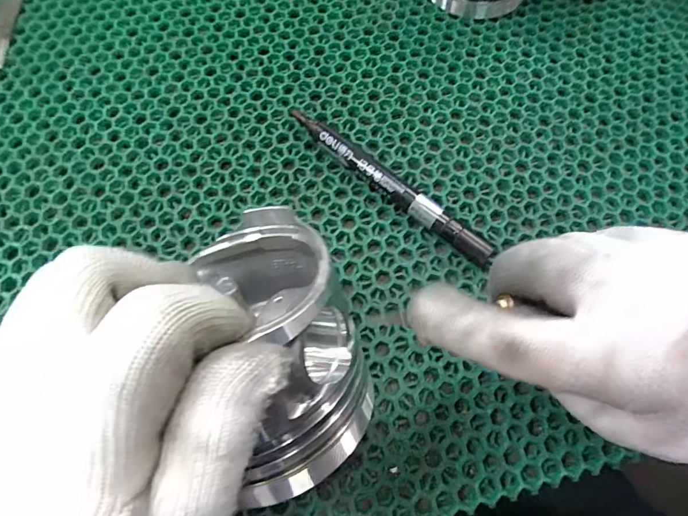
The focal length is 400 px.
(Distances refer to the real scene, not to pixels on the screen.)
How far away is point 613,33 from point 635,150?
0.11 metres

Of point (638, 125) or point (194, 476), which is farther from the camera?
point (638, 125)

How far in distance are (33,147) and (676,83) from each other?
1.520ft

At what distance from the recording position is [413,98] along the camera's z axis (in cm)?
29.0

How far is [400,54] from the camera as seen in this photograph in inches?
11.96

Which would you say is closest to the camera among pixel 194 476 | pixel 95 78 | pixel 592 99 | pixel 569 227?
pixel 194 476

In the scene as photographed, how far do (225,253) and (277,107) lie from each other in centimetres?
14.1

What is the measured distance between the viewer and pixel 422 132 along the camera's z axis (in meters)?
0.28

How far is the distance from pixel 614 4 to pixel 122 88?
0.39 metres

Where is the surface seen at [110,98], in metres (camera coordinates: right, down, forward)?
(-0.166, -0.115, 0.305)

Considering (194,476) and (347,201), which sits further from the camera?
(347,201)

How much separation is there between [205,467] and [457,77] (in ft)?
0.95

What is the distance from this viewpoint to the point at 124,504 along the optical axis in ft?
0.35

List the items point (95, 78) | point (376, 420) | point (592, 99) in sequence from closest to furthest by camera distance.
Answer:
point (376, 420) < point (592, 99) < point (95, 78)

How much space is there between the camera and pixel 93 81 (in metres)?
0.31

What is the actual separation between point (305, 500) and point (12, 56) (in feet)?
1.22

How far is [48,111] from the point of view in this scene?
305 millimetres

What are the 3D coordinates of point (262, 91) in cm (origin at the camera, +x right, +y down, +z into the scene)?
(-5.8, -12.2, 30.1)

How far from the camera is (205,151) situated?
28.6 centimetres

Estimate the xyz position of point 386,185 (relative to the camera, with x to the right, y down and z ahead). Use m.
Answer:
(0.028, -0.046, 0.252)

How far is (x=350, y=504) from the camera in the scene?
8.34 inches

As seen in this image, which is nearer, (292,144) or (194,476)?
(194,476)

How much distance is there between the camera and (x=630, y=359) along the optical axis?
0.12 m
